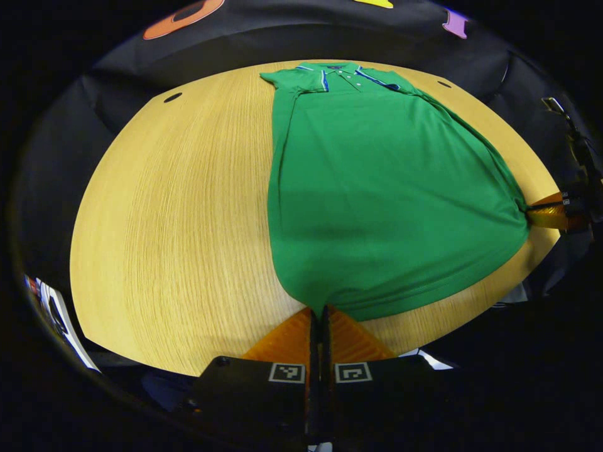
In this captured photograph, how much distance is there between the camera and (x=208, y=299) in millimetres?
139

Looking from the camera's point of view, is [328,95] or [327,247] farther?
[328,95]

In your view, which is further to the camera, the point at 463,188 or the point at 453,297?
the point at 463,188

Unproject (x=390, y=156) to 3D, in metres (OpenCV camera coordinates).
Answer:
(0.093, -0.085, 0.186)

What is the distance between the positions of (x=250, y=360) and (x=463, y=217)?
21.7 cm

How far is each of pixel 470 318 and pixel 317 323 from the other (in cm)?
14.8

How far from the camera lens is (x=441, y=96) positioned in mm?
293

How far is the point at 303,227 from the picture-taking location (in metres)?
0.158

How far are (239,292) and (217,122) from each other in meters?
0.257

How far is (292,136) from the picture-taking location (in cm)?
20.7

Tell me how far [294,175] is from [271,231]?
6.5cm

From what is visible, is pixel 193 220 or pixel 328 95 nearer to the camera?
pixel 193 220

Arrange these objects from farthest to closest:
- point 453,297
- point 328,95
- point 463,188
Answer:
point 328,95, point 463,188, point 453,297

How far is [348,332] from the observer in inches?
3.99

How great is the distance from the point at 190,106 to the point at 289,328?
0.442m

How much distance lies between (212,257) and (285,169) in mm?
112

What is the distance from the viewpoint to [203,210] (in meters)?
0.171

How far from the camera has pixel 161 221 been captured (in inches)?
6.62

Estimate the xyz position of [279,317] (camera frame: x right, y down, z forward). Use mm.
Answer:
(-18, 77, 134)

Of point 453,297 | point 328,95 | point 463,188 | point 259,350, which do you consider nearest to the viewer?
point 259,350

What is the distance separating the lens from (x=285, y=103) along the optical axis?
243mm

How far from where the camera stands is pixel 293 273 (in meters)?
0.147

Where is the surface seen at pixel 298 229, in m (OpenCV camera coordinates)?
(-0.003, 0.003, 0.158)
